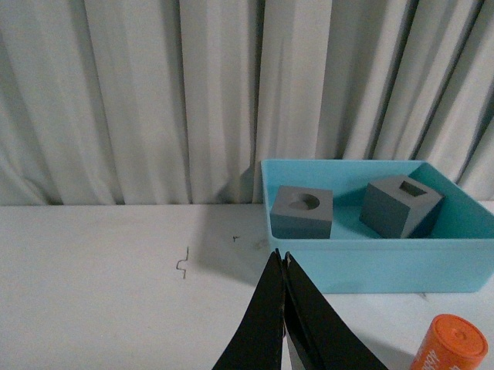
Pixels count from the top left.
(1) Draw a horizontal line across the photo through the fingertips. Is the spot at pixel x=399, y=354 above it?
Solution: No.
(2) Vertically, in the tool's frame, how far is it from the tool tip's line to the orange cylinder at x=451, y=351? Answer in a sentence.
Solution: In the tool frame, the orange cylinder at x=451, y=351's up/down displacement from the approach line is 190 millimeters down.
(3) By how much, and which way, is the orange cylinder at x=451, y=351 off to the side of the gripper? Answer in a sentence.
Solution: The side-to-side move that centers the gripper on the orange cylinder at x=451, y=351 is 173 millimeters to the right.
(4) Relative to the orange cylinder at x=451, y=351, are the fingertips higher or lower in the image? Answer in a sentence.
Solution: The fingertips are higher in the image.
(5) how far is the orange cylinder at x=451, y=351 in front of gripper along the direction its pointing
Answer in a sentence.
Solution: Along the tool axis, the orange cylinder at x=451, y=351 sits beyond the tool tip by 85 millimeters.
